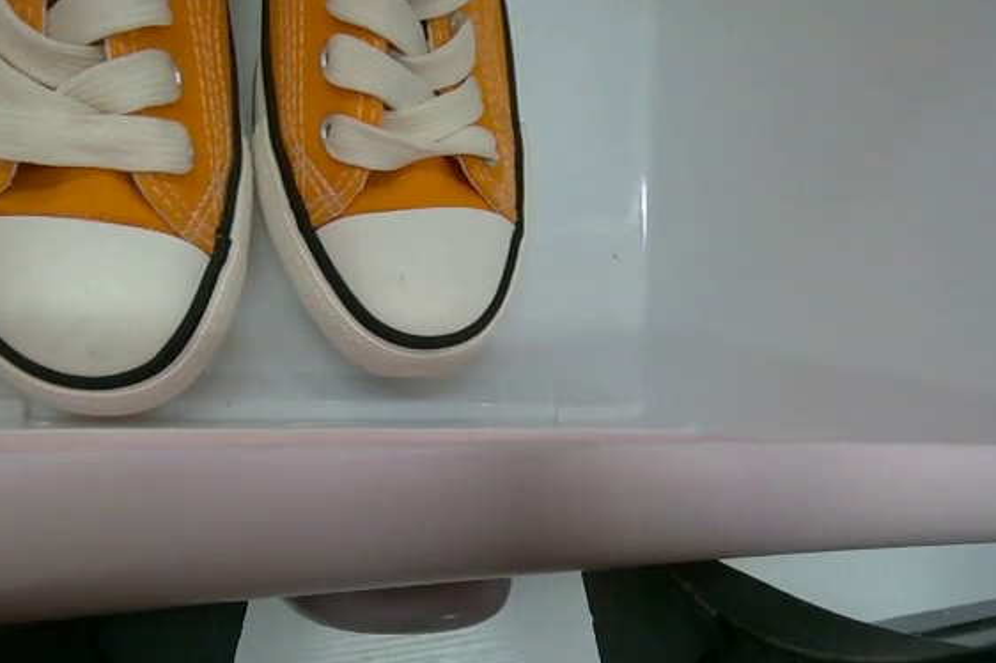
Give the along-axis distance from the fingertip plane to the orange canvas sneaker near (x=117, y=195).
Approximately 7.0 centimeters.

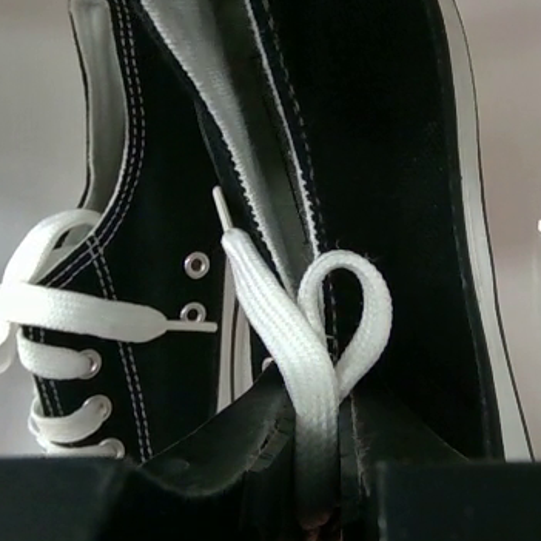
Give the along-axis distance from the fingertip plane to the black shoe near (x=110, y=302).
Approximately 2.4 centimeters.

